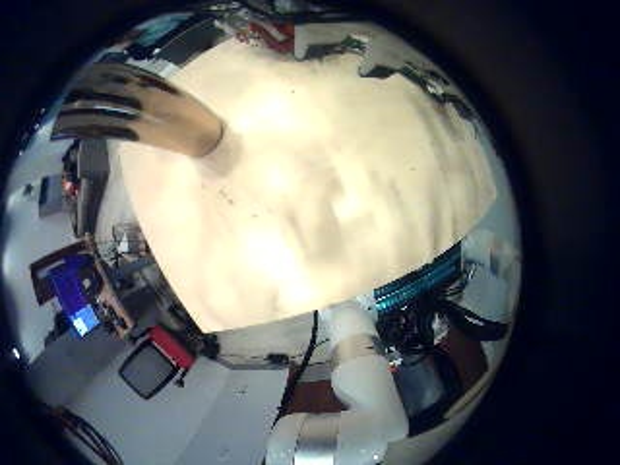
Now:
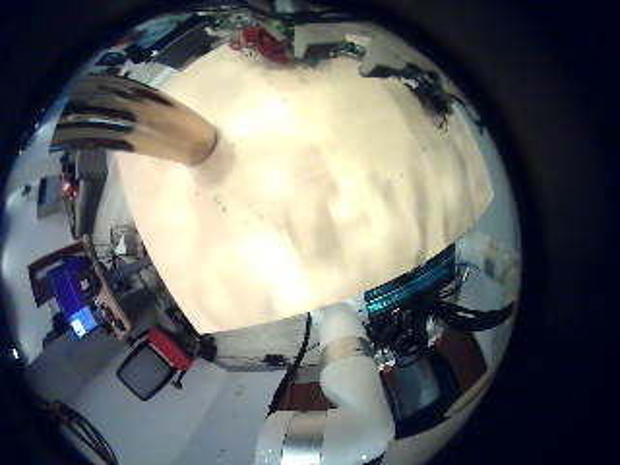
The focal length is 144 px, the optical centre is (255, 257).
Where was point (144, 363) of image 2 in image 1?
[146, 361]
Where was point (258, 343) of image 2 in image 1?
[260, 342]
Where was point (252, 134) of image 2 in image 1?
[258, 128]
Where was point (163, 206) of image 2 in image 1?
[166, 202]
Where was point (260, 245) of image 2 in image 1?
[266, 241]
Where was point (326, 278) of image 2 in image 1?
[333, 275]
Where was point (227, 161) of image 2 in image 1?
[233, 154]
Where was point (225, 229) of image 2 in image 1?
[230, 225]
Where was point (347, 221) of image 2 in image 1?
[354, 218]
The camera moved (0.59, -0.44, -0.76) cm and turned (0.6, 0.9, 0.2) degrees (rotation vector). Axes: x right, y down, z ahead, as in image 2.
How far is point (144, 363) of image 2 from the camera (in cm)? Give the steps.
In image 1: (146, 361)
Lens distortion: too large to triangulate
Depth ≈ 91.5 cm
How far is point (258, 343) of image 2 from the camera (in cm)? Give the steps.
In image 1: (260, 342)
Lens distortion: too large to triangulate
Depth ≈ 130.0 cm
